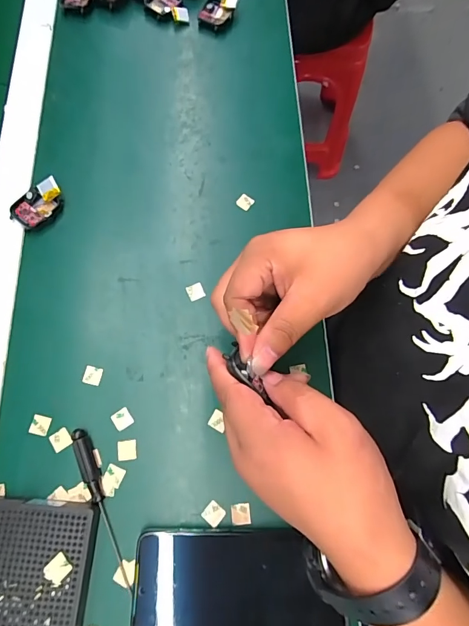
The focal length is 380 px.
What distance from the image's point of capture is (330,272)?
0.259m

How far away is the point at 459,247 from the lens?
259mm

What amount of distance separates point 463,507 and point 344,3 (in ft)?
3.048

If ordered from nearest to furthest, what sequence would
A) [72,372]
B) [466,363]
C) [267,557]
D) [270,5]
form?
[466,363] → [267,557] → [72,372] → [270,5]

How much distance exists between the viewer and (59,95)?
1.405ft

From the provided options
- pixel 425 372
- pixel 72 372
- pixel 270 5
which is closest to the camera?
pixel 425 372

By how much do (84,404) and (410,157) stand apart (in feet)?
1.237

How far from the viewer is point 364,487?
214 mm

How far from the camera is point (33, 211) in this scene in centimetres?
37.5

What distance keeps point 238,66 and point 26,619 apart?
0.590m

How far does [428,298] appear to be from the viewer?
27.6cm

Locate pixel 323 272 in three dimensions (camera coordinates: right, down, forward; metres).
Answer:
(0.059, -0.027, 0.258)

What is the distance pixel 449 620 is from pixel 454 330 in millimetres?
166

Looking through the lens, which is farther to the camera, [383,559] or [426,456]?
[426,456]

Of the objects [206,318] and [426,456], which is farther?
[206,318]

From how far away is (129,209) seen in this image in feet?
1.296

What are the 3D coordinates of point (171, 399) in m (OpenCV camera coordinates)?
(-0.058, 0.077, 0.343)

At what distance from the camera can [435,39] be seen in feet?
5.107

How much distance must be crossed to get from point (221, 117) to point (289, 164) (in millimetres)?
100

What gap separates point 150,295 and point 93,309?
0.183ft

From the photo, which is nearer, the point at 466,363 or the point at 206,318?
the point at 466,363

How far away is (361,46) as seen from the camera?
2.979 feet

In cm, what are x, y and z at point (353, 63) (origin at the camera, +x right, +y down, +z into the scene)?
(29.0, -61.6, 93.2)
